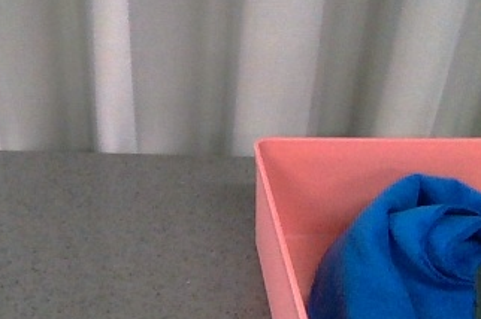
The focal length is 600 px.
I need to move sideways to line up with the bunched royal-blue microfibre towel at [429, 306], and the move is 6.9 in to the right.
Counting only the direction the gripper points, the bunched royal-blue microfibre towel at [429, 306] is ahead of the jaw tips by 8.9 in.
